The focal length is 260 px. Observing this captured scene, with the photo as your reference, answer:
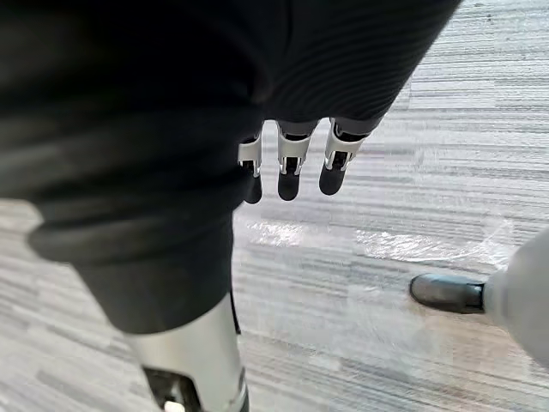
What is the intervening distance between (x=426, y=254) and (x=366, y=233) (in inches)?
4.82

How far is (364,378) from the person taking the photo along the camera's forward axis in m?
0.52

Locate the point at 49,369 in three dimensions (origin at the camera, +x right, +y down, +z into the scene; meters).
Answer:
(-0.632, 0.439, 0.738)

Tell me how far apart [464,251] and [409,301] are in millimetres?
147

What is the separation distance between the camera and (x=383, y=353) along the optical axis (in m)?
0.52

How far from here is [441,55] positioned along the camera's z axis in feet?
2.01

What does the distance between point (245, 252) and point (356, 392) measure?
0.37 metres

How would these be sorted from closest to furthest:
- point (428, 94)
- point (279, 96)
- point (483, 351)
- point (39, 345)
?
point (279, 96) → point (483, 351) → point (428, 94) → point (39, 345)

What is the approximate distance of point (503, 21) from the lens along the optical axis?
1.924ft

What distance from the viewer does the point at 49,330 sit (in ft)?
2.54

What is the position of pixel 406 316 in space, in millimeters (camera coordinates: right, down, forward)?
(278, 199, 523)

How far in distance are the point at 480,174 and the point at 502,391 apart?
0.41m

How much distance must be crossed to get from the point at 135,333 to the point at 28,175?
3.9 cm

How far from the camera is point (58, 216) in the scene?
0.156 ft

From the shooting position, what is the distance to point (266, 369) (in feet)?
1.87

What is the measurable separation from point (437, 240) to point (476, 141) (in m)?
0.24

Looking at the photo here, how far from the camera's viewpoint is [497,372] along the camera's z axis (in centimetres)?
46.6

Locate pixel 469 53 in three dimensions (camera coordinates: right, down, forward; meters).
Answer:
(0.466, -0.379, 0.591)

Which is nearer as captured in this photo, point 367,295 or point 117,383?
point 367,295

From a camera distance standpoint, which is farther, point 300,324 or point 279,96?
point 300,324

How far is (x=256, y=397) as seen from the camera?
562 mm

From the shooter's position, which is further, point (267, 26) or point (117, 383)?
point (117, 383)

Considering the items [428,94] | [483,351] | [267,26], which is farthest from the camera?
[428,94]
